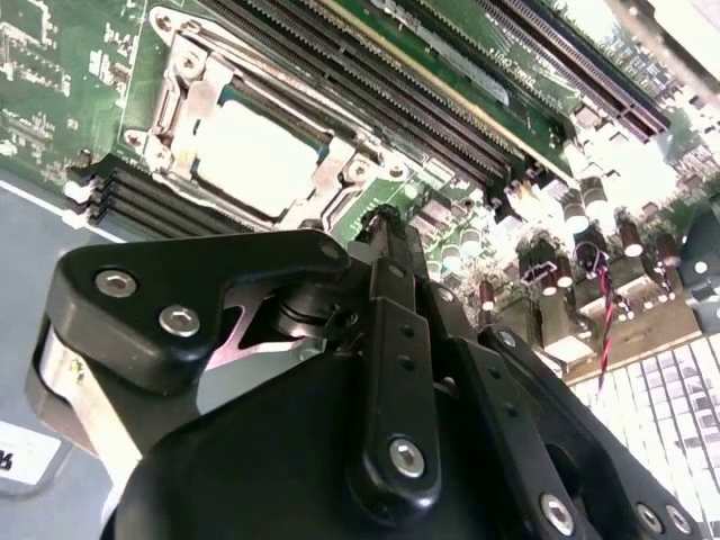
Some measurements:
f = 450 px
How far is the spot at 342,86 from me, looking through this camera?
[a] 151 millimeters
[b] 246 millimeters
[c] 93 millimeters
[a] 151 millimeters
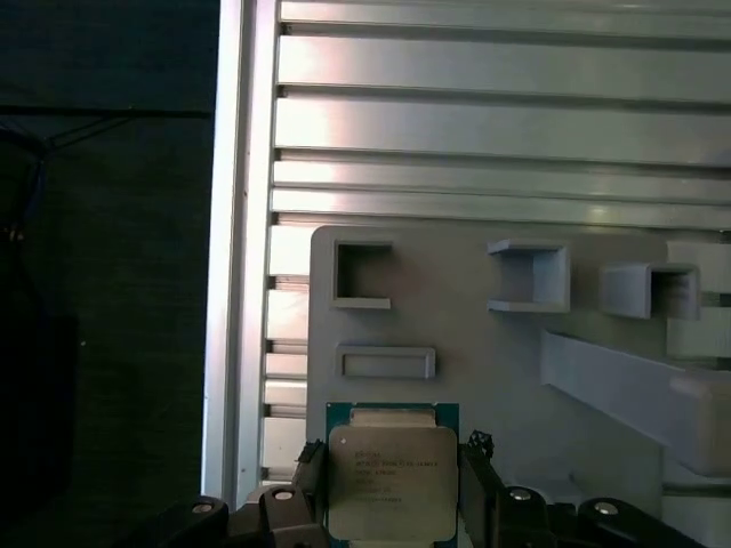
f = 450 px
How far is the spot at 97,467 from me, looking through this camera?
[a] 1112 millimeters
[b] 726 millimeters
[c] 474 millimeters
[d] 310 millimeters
[a] 1112 millimeters
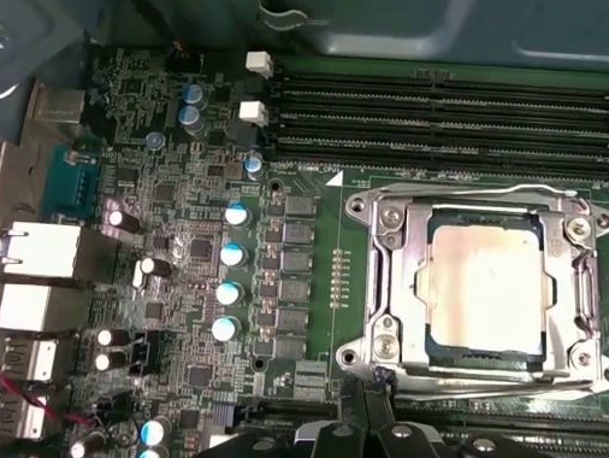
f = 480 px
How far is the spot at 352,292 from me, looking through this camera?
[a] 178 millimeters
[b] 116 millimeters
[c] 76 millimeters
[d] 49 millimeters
[a] 178 millimeters
